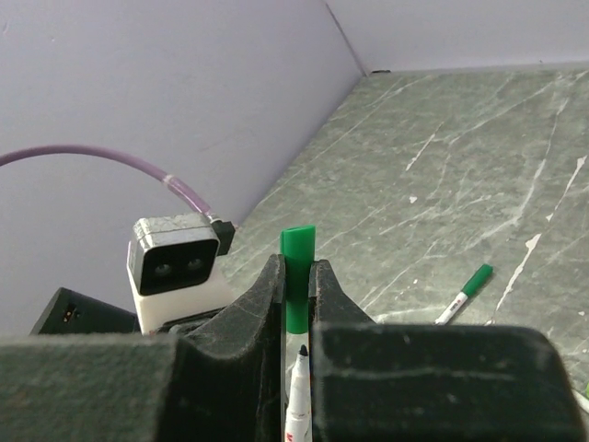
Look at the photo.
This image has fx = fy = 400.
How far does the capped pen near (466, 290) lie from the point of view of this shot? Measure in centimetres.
The depth is 42.1 cm.
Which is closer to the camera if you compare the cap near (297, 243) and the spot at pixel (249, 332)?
The spot at pixel (249, 332), I think.
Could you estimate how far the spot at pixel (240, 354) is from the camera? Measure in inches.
Its depth is about 2.6 in.
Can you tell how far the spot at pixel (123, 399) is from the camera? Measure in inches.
I'd estimate 1.4 in.
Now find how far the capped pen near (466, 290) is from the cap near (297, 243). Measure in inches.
Around 13.4 in.
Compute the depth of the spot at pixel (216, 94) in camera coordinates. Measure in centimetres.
I'd estimate 72.4 cm.
